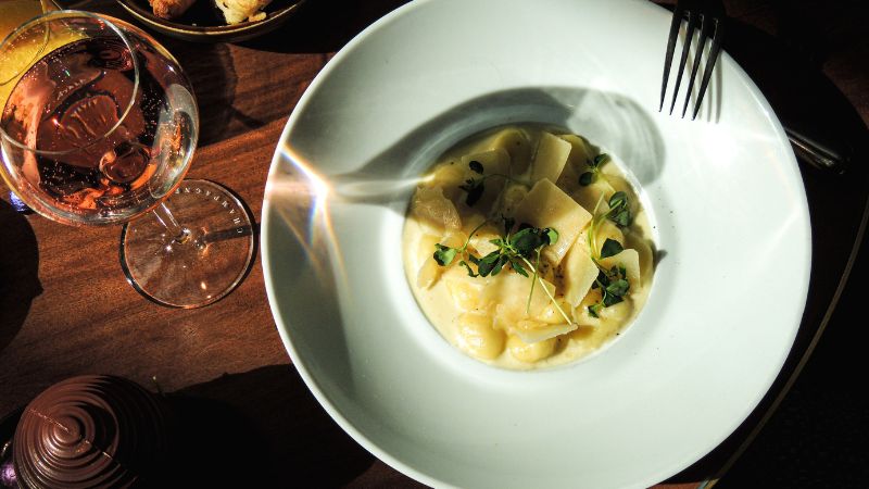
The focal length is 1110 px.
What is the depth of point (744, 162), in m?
0.54
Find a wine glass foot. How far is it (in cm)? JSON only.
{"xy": [190, 248], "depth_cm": 58.7}
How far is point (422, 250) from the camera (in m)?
0.56
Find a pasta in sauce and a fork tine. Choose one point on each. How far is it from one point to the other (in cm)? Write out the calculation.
Pasta in sauce: pixel (559, 261), depth ≈ 55.7 cm
Fork tine: pixel (696, 60), depth ≈ 52.0 cm
Gap across the image ≈ 11.2 cm
Depth gap = 55.7 − 52.0 = 3.7 cm
Straight-line distance = √(gap across the image² + depth gap²) = √(11.2² + 3.7²) = 11.8 cm
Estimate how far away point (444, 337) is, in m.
0.56
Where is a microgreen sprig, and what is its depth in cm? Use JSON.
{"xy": [507, 255], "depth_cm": 54.1}
